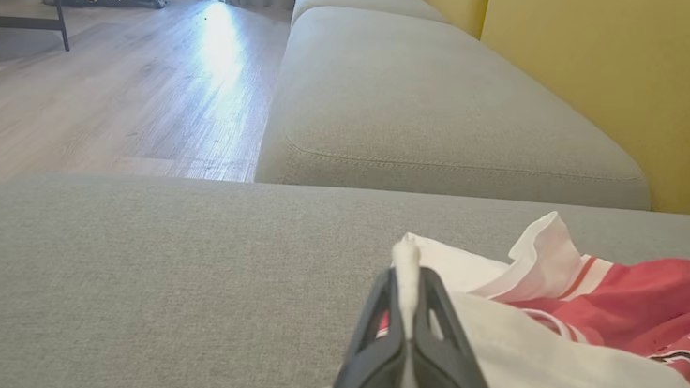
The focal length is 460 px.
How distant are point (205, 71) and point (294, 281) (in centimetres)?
186.7

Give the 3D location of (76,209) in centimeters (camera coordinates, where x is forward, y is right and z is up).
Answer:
(35.7, -19.4, -1.2)

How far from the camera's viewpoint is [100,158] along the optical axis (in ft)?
4.05

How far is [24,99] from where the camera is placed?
1.52m

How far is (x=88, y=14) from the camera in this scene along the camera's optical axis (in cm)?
267.0

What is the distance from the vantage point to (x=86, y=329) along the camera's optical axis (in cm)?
24.3

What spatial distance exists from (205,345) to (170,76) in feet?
6.02

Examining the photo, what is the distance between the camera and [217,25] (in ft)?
9.13

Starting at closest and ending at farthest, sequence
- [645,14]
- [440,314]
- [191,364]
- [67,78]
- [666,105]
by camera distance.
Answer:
[440,314] → [191,364] → [666,105] → [645,14] → [67,78]

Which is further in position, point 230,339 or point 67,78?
point 67,78

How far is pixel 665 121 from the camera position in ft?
2.15

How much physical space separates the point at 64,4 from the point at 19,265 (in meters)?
3.00

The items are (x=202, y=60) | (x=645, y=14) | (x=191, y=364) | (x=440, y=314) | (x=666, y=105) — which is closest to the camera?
(x=440, y=314)

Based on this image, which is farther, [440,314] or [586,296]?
[586,296]

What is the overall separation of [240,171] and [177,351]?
1032 mm

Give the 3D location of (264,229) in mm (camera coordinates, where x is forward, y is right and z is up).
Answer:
(337, -56, -26)

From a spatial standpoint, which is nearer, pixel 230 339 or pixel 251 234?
pixel 230 339

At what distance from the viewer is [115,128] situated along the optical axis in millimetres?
1393

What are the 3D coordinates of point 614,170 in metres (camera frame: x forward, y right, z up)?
(0.618, 0.385, 0.037)

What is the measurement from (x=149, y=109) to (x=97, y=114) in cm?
15.1

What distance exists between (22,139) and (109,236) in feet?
3.89

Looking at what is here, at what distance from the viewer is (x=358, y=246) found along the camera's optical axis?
319mm

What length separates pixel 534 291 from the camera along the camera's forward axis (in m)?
0.23
